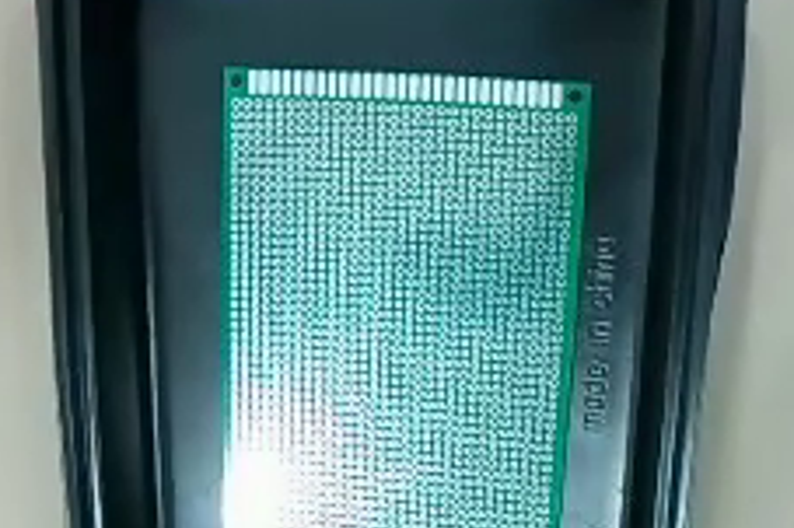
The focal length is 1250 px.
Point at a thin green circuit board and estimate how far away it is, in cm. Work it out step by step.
Pixel: (400, 204)
Endpoints: (227, 319), (572, 342)
Apparent size = √((572 − 227)² + (342 − 319)²) = 346 px
True size ≈ 7.8 cm
Distance from the camera = focal length × true size / apparent size = 1250 × 7.8 / 346 = 28.2 cm
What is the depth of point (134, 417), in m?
0.284
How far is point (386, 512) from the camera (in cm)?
29.3
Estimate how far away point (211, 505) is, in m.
0.298
